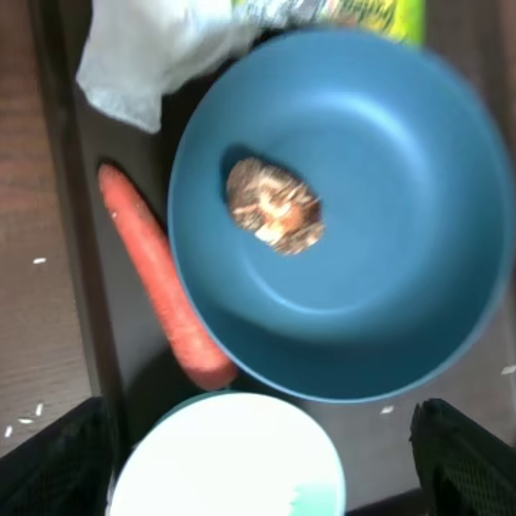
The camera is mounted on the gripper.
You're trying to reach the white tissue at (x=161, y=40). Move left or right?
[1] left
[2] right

[1]

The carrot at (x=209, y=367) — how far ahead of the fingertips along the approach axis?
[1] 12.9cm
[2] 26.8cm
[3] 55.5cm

[1]

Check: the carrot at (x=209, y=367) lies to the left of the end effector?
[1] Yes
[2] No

[1]

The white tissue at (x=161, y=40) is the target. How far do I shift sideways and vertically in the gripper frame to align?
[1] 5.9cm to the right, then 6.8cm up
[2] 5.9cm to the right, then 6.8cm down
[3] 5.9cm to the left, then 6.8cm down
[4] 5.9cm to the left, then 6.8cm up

[4]

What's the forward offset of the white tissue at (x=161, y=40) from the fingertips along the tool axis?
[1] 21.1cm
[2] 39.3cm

[1]

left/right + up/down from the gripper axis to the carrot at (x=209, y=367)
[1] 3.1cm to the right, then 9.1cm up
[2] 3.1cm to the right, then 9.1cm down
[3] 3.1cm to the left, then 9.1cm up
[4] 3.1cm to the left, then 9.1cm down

[4]

